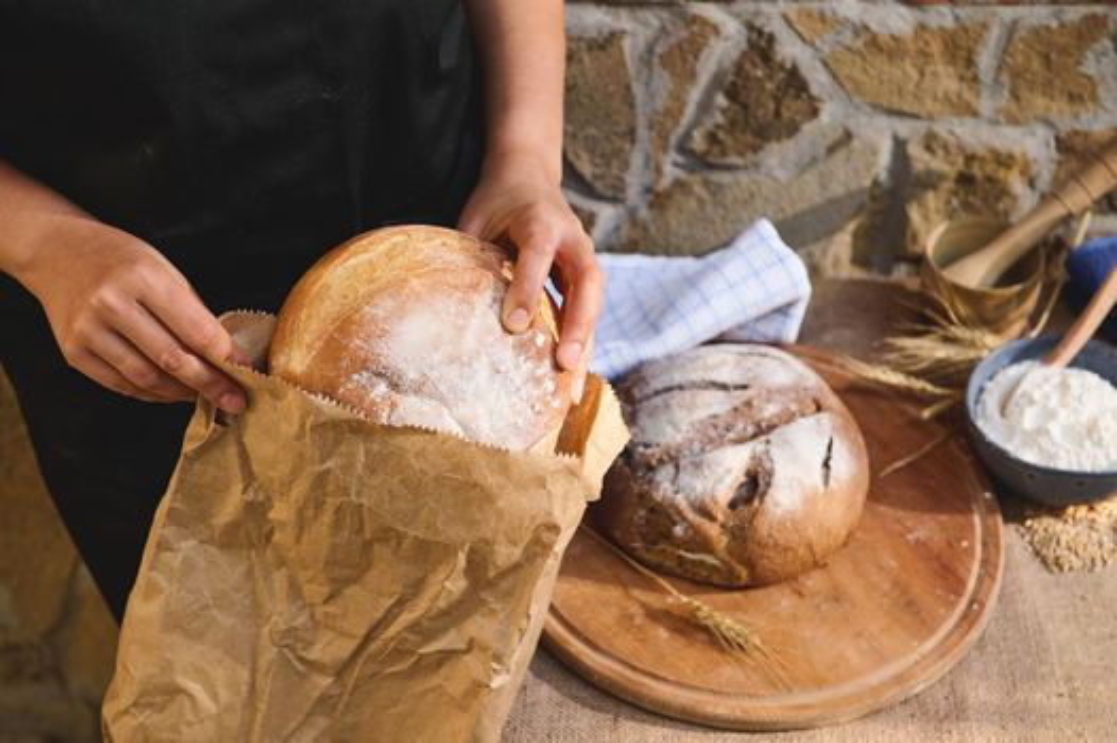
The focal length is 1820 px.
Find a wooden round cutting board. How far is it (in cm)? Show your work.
Location: (812, 614)
Edge pixels: (587, 678), (999, 521)
Size in the image = sqrt((999 - 587)^2 + (678 - 521)^2) = 441 px
Physical size: about 32.5 cm
Distance from the camera = focal length * physical size / size in the image = 1820 * 32.5 / 441 = 134.1 cm
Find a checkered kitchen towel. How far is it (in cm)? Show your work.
Location: (699, 300)
Edge pixels: (597, 325), (805, 272)
Size in the image = sqrt((805 - 597)^2 + (325 - 272)^2) = 215 px
Physical size: about 18.3 cm
Distance from the camera = focal length * physical size / size in the image = 1820 * 18.3 / 215 = 154.9 cm
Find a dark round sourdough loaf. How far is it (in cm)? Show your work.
Location: (733, 468)
Edge pixels: (612, 468), (867, 468)
Size in the image = 867 - 612 = 255 px
Physical size: about 19.1 cm
Distance from the camera = focal length * physical size / size in the image = 1820 * 19.1 / 255 = 136.3 cm
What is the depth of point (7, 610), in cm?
196.7
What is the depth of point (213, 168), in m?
1.255
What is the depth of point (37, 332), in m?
1.317
